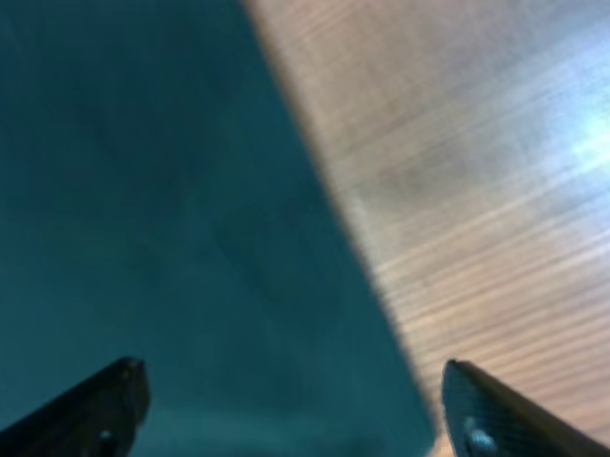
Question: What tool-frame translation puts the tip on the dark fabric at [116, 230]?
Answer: 6.3 cm left, 1.0 cm up, 5.9 cm forward

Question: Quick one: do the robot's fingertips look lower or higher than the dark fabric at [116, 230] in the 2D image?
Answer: lower

